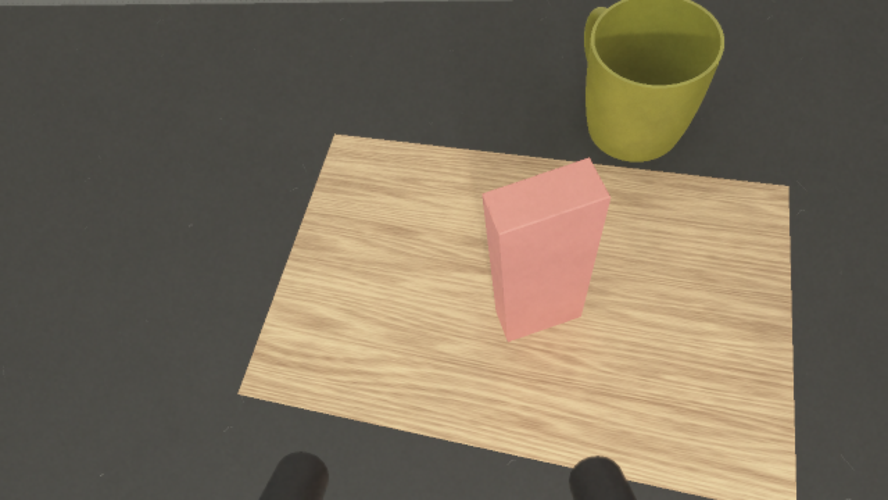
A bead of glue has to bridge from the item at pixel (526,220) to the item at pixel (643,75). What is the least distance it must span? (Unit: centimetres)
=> 12.2 cm
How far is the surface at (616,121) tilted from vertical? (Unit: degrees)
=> 3 deg
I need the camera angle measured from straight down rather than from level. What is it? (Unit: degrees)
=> 28 deg
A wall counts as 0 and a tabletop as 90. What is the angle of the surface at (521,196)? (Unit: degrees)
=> 90 deg
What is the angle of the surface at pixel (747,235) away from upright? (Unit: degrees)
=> 90 deg
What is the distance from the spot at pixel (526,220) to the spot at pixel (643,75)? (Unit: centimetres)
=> 29.8 cm
